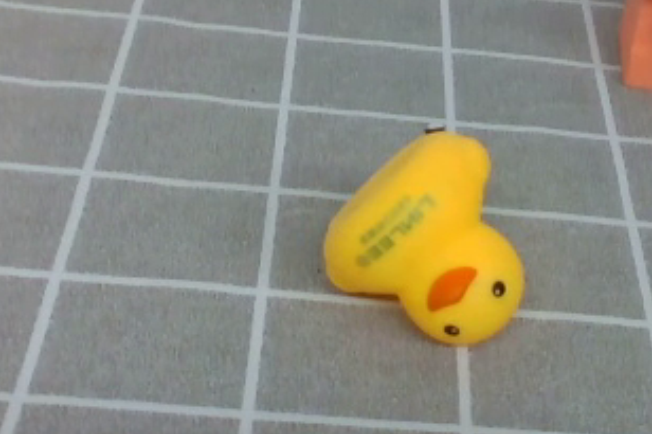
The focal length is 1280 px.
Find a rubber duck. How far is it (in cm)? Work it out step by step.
Pixel: (424, 250)
Edges: (359, 189), (524, 276)
Size in the image = √((524 - 359)² + (276 - 189)²) = 187 px
Actual size ≈ 4.5 cm
Distance = focal length · actual size / size in the image = 1280 · 4.5 / 187 = 30.8 cm
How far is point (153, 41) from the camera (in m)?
0.388
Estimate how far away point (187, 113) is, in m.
0.364
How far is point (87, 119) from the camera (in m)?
0.355
